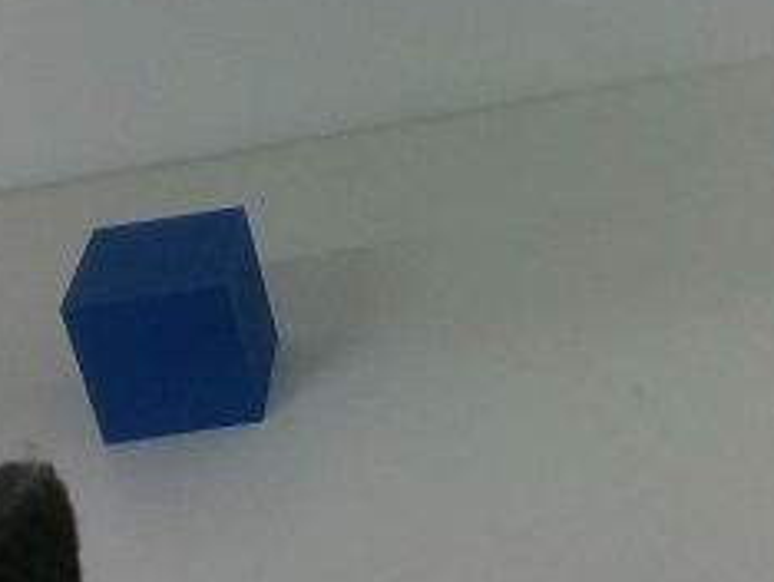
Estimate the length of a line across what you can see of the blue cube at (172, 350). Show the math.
Real span ~ 6.6 cm
Edge pixels: (153, 224), (186, 433)
Span in pixels = sqrt((186 - 153)**2 + (433 - 224)**2) = 212 px
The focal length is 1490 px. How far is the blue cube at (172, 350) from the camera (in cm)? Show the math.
Distance = focal length * real span / span in pixels = 1490 * 6.6 / 212 = 46.4 cm
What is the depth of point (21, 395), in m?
0.506
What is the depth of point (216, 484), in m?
0.442
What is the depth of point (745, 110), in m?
0.626
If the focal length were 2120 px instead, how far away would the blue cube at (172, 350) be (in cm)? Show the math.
Distance = focal length * real span / span in pixels = 2120 * 6.6 / 212 = 66.0 cm
